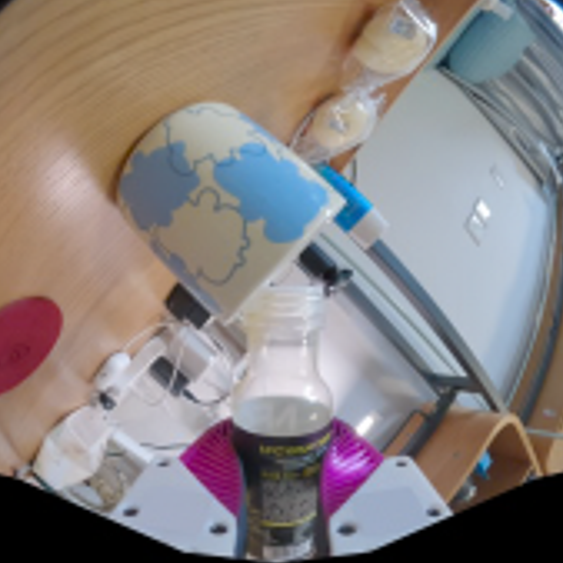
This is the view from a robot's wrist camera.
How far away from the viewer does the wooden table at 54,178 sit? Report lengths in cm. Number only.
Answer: 7.7
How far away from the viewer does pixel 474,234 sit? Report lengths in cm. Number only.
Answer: 76.0
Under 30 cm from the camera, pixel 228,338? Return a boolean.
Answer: False
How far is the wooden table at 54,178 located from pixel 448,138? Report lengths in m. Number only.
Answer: 1.128
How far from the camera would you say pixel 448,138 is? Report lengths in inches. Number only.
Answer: 32.6
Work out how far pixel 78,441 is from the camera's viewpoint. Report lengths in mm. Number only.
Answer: 259
